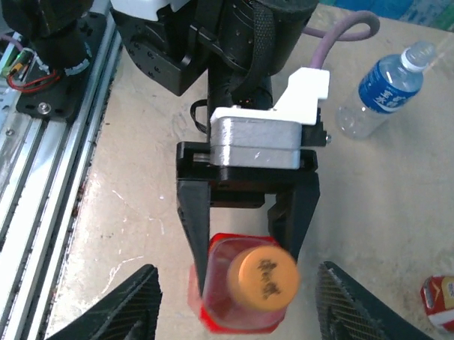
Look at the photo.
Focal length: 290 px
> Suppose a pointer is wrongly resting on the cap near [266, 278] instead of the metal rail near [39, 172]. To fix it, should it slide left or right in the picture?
left
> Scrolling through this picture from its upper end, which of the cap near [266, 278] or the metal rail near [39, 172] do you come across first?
the metal rail
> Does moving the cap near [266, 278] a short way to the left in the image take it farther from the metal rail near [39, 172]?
no
